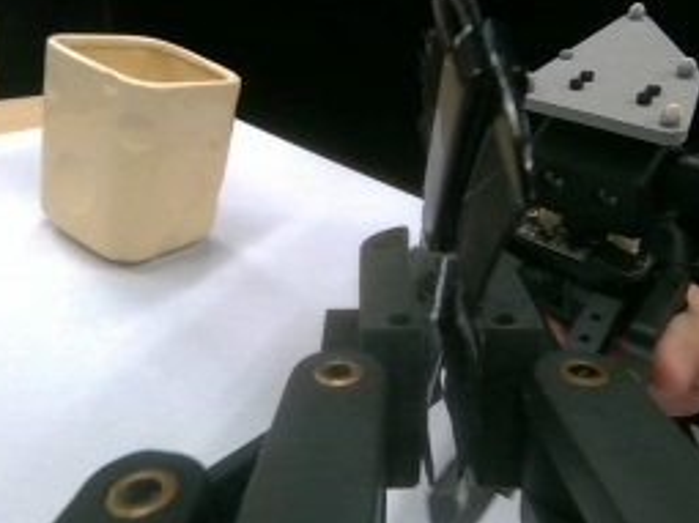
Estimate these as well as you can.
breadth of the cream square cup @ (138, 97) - 3.8 inches
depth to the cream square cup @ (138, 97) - 11.3 inches
